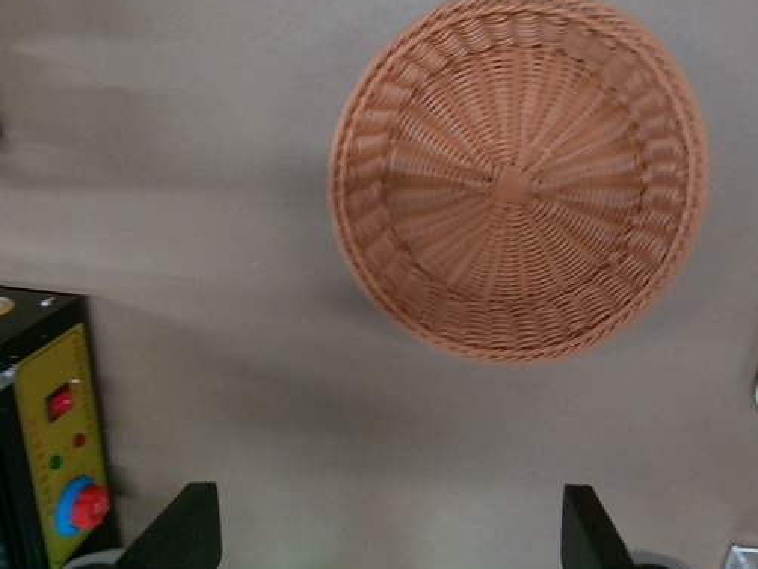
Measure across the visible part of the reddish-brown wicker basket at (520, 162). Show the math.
True size ≈ 28.7 cm
Opposite edges: (347, 106), (691, 243)
Size in the image = √((691 − 347)² + (243 − 106)²) = 370 px
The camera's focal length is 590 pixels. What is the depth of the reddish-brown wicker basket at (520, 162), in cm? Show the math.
Distance = focal length × true size ÷ size in the image = 590 × 28.7 ÷ 370 = 45.8 cm
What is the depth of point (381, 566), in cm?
68.6
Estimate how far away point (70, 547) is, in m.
0.584
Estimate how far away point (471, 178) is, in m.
0.498
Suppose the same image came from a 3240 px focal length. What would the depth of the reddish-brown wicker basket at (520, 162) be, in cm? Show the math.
Distance = focal length × true size ÷ size in the image = 3240 × 28.7 ÷ 370 = 251.3 cm
